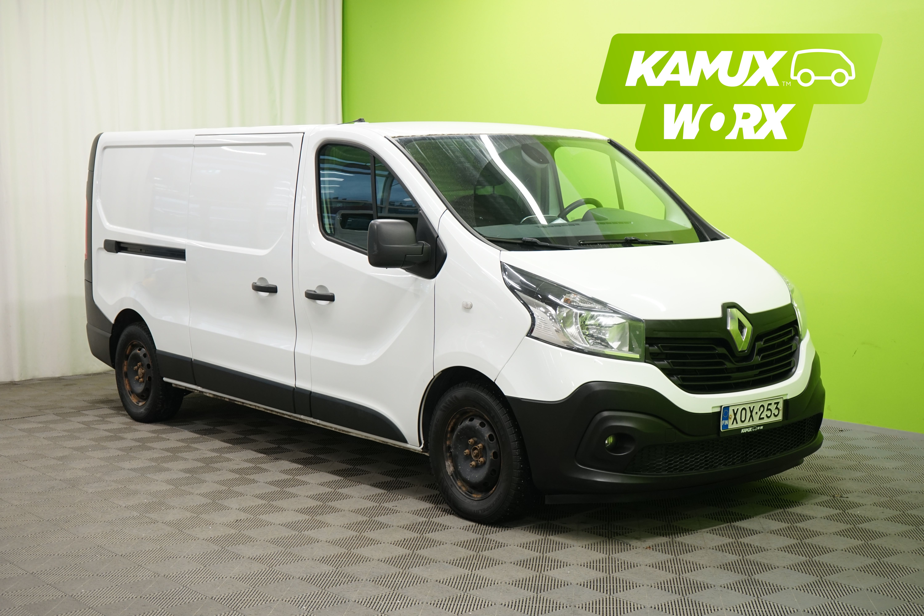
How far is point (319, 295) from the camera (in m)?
6.696
